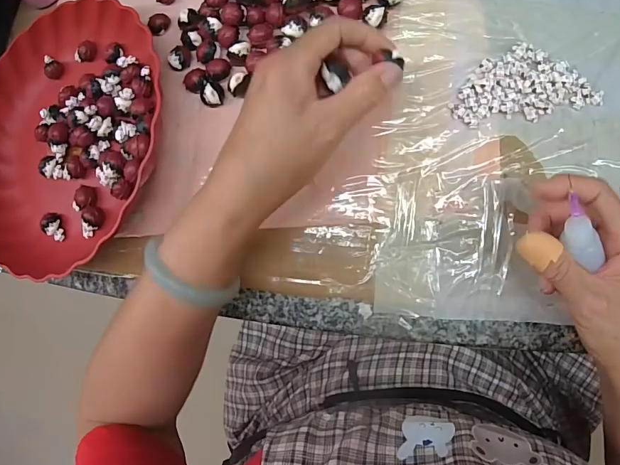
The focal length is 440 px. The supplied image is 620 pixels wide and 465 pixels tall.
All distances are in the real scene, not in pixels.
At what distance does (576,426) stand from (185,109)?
1.634ft

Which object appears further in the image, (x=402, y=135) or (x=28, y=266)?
(x=28, y=266)

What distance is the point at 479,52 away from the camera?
298 mm

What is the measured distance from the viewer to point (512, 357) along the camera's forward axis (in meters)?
0.384

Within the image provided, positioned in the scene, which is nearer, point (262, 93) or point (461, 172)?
point (262, 93)

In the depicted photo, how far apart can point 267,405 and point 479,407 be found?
0.658ft

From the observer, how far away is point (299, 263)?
0.329 meters

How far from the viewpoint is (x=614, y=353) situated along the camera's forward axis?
206 mm

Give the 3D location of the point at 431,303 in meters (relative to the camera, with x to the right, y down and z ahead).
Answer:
(0.089, 0.052, 0.308)

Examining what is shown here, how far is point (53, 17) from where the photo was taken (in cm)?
33.7

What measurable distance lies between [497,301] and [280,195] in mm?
180

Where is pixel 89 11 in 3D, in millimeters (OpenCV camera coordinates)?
(-213, -204, 334)

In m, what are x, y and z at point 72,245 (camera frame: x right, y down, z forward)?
(-0.221, 0.010, 0.361)

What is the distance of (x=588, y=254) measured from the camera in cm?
21.2

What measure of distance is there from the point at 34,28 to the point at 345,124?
0.348 m

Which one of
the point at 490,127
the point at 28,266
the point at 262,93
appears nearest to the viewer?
the point at 262,93

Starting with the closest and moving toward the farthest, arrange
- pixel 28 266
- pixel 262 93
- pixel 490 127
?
pixel 262 93
pixel 490 127
pixel 28 266

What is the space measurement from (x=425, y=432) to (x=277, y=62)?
230 mm

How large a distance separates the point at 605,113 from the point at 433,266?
0.626ft

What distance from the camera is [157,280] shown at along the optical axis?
0.257 meters

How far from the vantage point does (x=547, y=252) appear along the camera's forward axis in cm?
21.6

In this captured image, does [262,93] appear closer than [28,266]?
Yes

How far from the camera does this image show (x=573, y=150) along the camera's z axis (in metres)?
0.287
